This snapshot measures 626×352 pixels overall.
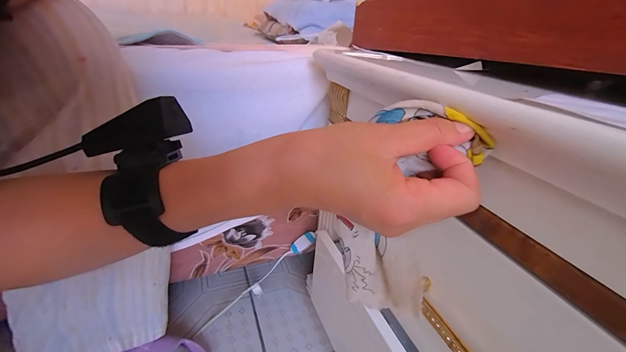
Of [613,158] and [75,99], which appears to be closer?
[613,158]

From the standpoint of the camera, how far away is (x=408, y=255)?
0.759 ft

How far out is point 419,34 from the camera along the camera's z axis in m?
0.328

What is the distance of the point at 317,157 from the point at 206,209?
8.5 cm

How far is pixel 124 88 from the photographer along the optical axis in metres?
0.292

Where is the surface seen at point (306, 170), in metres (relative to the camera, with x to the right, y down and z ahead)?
(-0.004, -0.003, 0.177)

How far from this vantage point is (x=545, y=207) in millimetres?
174

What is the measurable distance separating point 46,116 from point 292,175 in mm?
246

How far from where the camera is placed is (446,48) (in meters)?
0.296

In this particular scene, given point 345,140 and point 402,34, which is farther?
point 402,34

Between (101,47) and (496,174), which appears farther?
(101,47)

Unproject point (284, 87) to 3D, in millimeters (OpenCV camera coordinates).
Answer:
(-45, -141, 456)

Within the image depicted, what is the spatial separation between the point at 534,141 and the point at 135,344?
0.552 meters

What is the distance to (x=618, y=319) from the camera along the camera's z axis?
148 mm

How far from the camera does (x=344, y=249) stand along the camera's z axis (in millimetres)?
246

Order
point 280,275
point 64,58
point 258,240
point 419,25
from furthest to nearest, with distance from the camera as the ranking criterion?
point 280,275, point 258,240, point 419,25, point 64,58

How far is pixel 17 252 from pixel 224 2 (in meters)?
1.762

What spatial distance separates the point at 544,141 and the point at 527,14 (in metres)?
0.134

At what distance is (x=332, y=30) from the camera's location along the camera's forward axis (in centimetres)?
52.7

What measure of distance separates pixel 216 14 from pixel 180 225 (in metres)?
1.731

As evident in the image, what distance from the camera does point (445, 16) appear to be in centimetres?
30.0

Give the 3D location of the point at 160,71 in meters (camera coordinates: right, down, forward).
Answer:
(-0.223, -0.153, 0.417)

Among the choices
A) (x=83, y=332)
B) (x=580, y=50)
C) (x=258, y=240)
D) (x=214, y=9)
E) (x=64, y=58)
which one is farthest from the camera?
(x=214, y=9)
